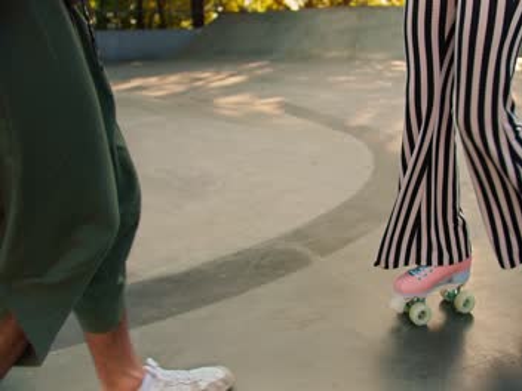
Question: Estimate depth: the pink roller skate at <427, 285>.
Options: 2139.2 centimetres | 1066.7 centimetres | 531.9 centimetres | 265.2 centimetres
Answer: 265.2 centimetres

